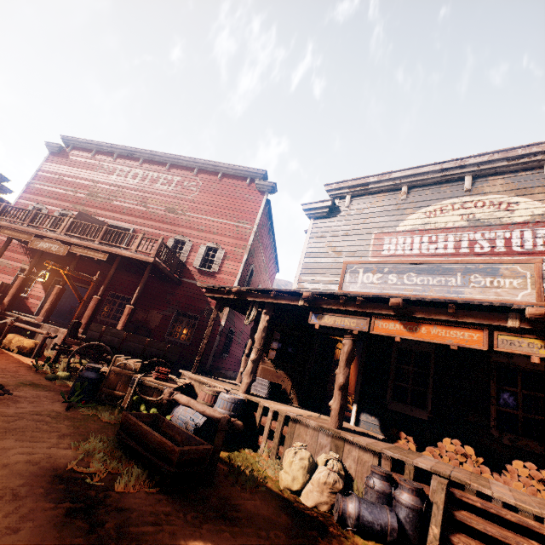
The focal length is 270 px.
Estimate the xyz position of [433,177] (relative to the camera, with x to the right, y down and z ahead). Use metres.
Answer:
(4.99, -2.95, 8.48)

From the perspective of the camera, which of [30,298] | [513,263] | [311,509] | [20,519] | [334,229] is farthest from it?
[30,298]

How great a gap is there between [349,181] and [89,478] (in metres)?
10.3

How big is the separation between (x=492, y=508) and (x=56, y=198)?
23.4 m

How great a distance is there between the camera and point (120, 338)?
831 cm

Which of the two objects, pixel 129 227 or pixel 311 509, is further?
pixel 129 227

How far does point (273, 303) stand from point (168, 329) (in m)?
8.69

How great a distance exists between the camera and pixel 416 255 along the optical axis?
25.9ft

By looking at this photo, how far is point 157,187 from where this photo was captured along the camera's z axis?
1741cm

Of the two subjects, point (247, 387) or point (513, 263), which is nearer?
point (513, 263)

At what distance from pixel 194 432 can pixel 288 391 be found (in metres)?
3.22

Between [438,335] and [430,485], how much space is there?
245 centimetres

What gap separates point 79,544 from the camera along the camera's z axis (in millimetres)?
2283

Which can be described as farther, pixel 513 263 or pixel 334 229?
pixel 334 229

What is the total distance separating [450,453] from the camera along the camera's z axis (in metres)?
5.27

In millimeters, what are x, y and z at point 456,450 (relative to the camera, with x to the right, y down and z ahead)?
(3533, 3418, 5246)

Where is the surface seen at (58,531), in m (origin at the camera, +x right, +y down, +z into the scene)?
(-1.84, 2.23, 2.35)

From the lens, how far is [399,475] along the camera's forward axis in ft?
15.0

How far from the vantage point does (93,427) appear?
480 centimetres

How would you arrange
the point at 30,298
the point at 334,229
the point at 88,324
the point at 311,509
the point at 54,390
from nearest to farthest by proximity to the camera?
the point at 311,509 < the point at 54,390 < the point at 334,229 < the point at 88,324 < the point at 30,298

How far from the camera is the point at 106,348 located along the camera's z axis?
26.3 feet

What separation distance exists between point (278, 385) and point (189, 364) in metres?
6.96

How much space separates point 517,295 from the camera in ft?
15.2
